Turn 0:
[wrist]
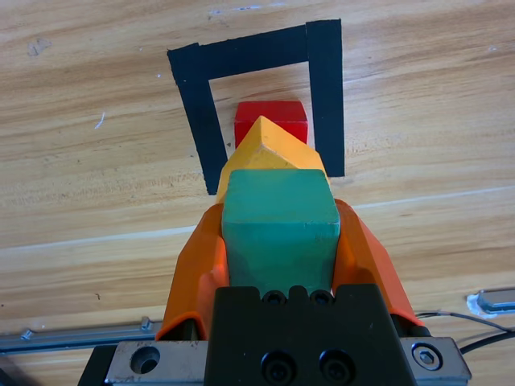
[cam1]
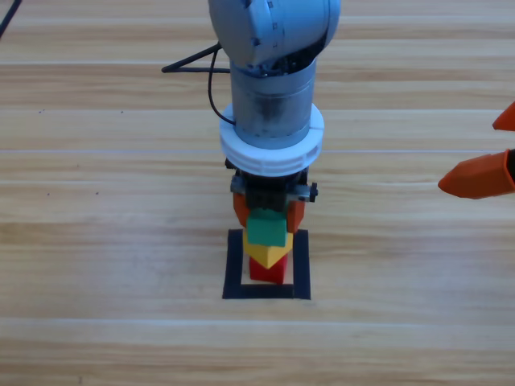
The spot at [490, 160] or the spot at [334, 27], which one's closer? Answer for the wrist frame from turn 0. The spot at [334, 27]
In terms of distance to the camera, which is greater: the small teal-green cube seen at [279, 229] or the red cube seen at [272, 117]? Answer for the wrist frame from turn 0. The red cube
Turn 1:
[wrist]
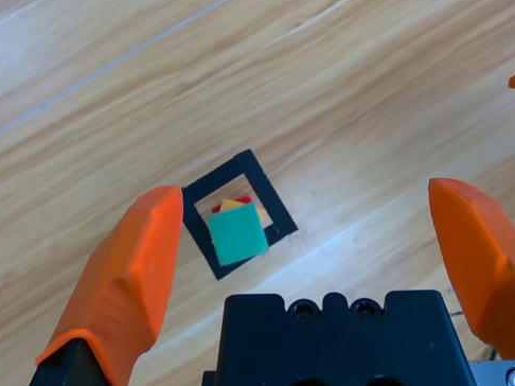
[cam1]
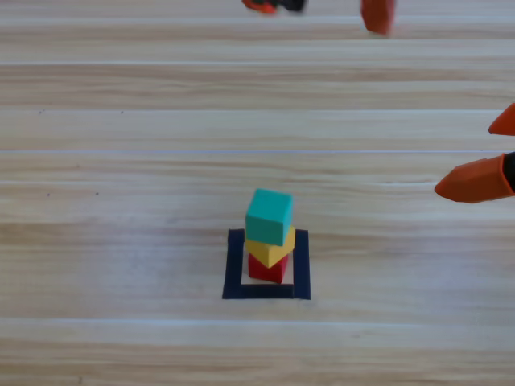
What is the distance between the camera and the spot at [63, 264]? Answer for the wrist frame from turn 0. Approximately 11.3 inches
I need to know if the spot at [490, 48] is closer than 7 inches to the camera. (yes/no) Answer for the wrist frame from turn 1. No
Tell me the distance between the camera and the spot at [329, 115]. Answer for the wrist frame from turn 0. Approximately 8.1 inches
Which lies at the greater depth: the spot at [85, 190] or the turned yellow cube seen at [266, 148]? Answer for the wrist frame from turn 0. The spot at [85, 190]
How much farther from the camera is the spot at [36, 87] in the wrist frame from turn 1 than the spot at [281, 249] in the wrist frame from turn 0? 13.3 inches
